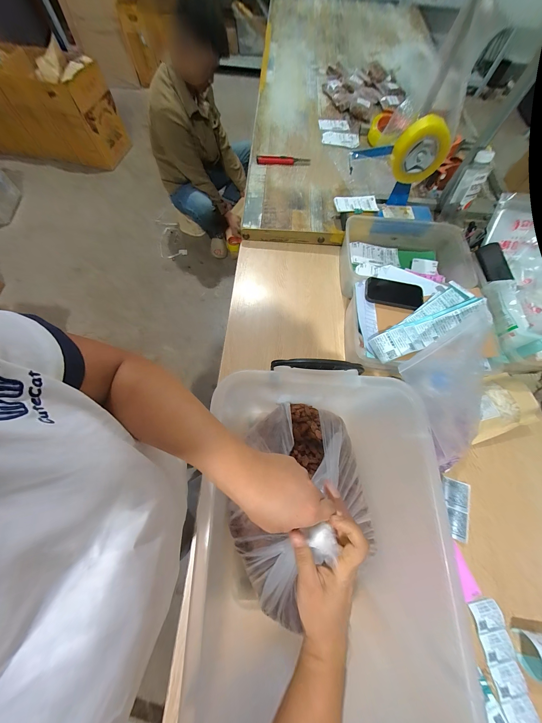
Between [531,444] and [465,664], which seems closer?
[465,664]

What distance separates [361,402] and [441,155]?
67.2cm

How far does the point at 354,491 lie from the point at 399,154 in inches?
31.25

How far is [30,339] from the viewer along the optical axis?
188 millimetres

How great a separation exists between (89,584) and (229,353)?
0.560 meters

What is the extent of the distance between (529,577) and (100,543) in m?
0.842

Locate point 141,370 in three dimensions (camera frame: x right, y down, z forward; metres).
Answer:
(-0.150, 0.010, 0.265)

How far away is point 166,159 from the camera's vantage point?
1218 millimetres

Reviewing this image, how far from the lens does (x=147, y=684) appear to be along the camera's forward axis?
884mm

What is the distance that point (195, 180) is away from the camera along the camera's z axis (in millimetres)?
1270

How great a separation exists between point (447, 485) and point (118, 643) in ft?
2.181

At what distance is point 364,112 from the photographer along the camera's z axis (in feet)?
3.196

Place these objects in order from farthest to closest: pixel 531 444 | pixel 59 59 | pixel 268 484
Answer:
pixel 59 59 > pixel 531 444 > pixel 268 484

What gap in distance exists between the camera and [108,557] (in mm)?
161

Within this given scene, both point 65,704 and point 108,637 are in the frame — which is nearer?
point 65,704

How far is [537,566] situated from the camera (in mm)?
515

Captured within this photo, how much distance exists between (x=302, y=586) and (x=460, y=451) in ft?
1.536

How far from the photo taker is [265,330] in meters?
0.681

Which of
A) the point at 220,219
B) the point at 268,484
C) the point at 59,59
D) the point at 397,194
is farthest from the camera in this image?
the point at 59,59

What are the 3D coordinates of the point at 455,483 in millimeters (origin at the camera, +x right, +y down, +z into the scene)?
(441, 290, 545)

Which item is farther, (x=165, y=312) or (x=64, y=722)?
(x=165, y=312)

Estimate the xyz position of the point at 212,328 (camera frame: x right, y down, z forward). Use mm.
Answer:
(-394, -220, 1524)

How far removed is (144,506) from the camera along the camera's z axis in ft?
0.656
